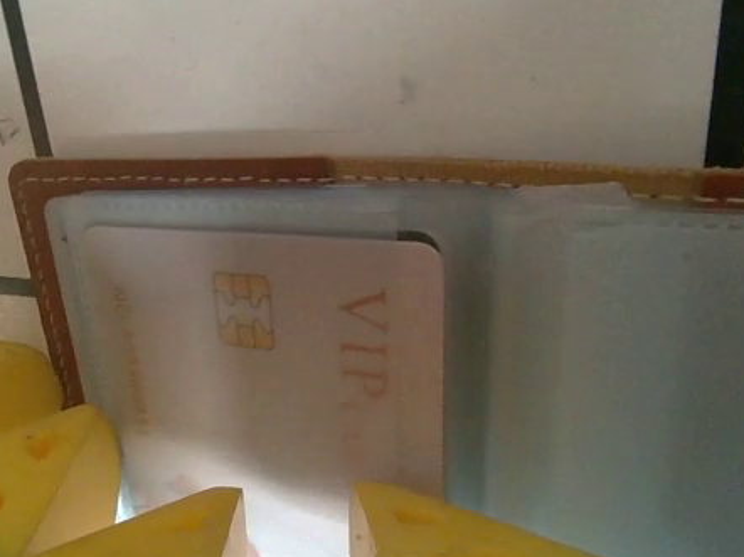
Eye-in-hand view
1. the credit cards at x=283, y=352 relative to the jaws, all three axes please
[A] 0.2 cm to the left, 2.1 cm up, 1.0 cm forward [B] 0.2 cm to the left, 2.1 cm down, 1.0 cm forward
[A]
